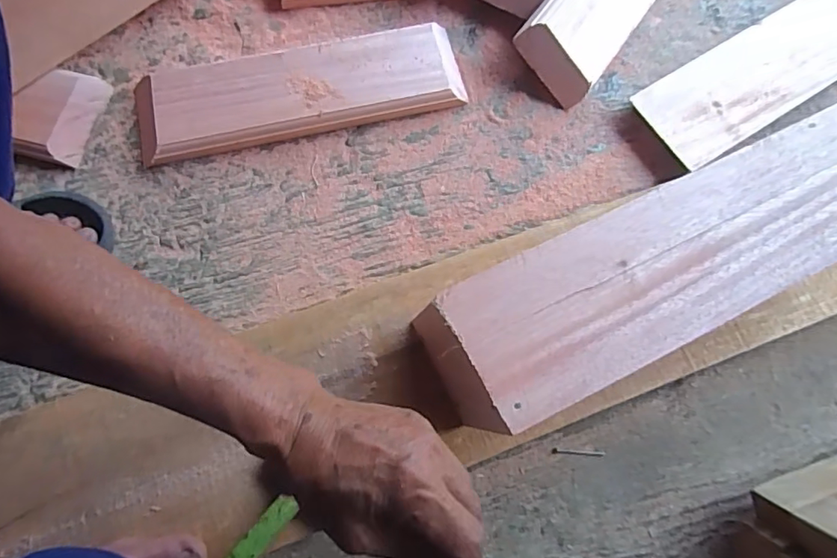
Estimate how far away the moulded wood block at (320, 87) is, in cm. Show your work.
Edge pixels: (138, 122), (456, 62)
Actual size ≈ 38.5 cm
Apparent size = √((456 − 138)² + (122 − 62)²) = 324 px
Focal length ≈ 520 px
Depth = focal length × actual size ÷ apparent size = 520 × 38.5 ÷ 324 = 61.8 cm
